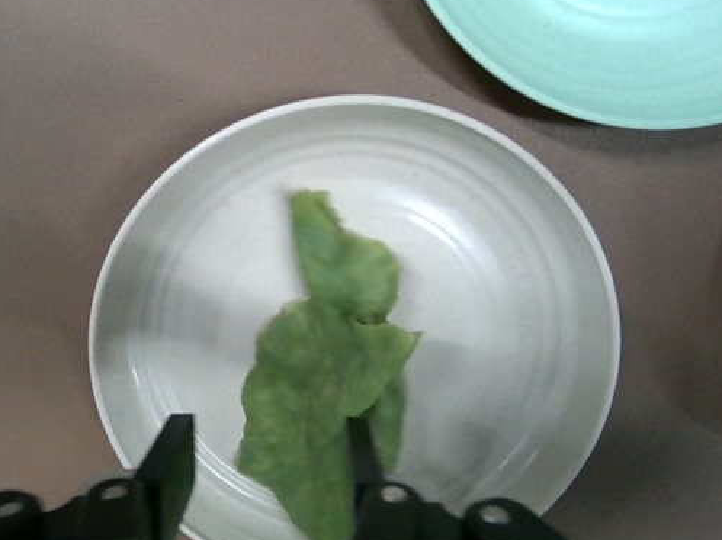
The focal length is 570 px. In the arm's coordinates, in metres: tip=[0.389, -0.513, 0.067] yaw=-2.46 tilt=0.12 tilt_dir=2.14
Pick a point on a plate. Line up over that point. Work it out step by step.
Plate: at (496, 289)
Spot straight below the gripper: (278, 388)
Offset right in the picture ≈ 0.085 m
Offset up in the picture ≈ 0.034 m
Picture right, in the arm's axes = (cos(yaw), sin(yaw)) = (cos(-2.46), sin(-2.46)) = (-0.777, -0.630)
Picture up, in the arm's axes = (-sin(yaw), cos(yaw)) = (0.630, -0.777)
Move = offset right × picture right + offset up × picture up = 0.085 × (-0.777, -0.630) + 0.034 × (0.630, -0.777) = (-0.045, -0.080) m
New position = tip + move = (0.389, -0.513) + (-0.045, -0.080) = (0.344, -0.593) m
Distance to move = √((-0.045)² + (-0.080)²) = 0.092 m
Lined up to begin with (within 0.02 m)? 0.092 ≥ 0.02, so no
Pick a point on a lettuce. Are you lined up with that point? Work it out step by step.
Lettuce: at (323, 362)
Spot straight below the gripper: (278, 388)
Offset right in the picture ≈ 0.017 m
Offset up in the picture ≈ 0.012 m
Picture right, in the arm's axes = (cos(yaw), sin(yaw)) = (cos(-2.46), sin(-2.46)) = (-0.777, -0.630)
Picture up, in the arm's axes = (-sin(yaw), cos(yaw)) = (0.630, -0.777)
Move = offset right × picture right + offset up × picture up = 0.017 × (-0.777, -0.630) + 0.012 × (0.630, -0.777) = (-0.006, -0.020) m
New position = tip + move = (0.389, -0.513) + (-0.006, -0.020) = (0.383, -0.533) m
Distance to move = √((-0.006)² + (-0.020)²) = 0.021 m
Lined up (within 0.02 m)? 0.021 ≥ 0.02, so no
